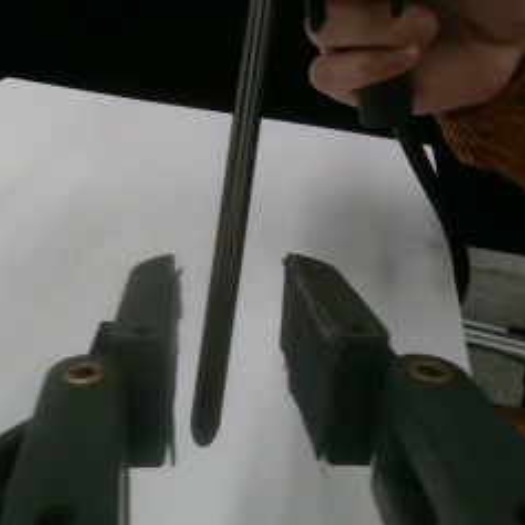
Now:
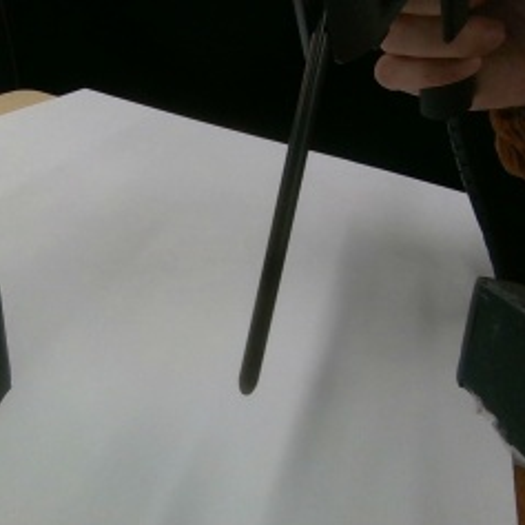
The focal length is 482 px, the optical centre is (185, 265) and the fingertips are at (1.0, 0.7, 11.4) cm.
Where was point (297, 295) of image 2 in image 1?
[263, 274]
